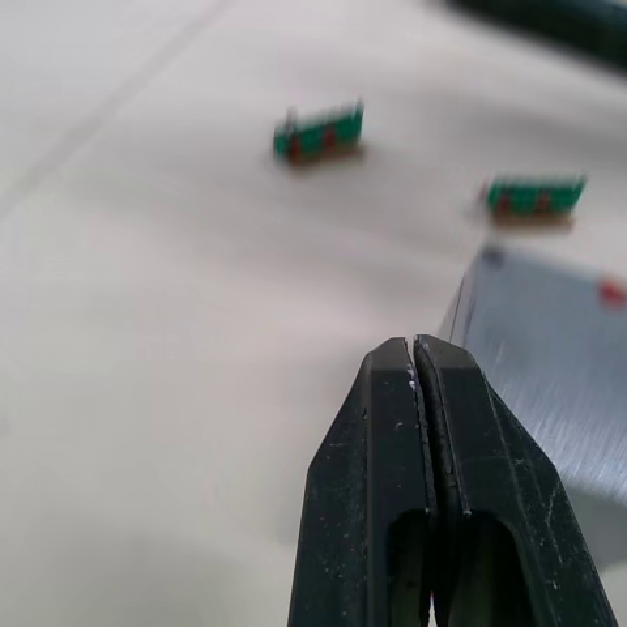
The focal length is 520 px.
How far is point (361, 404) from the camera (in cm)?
7.4
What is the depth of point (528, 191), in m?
0.246
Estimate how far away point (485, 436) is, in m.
0.065
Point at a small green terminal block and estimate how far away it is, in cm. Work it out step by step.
Pixel: (331, 133)
Endpoints: (273, 142), (361, 127)
Span in pixels = √((361 − 273)² + (142 − 127)²) = 89 px
Actual span ≈ 4.5 cm
Depth = focal length × actual span / span in pixels = 520 × 4.5 / 89 = 26.3 cm
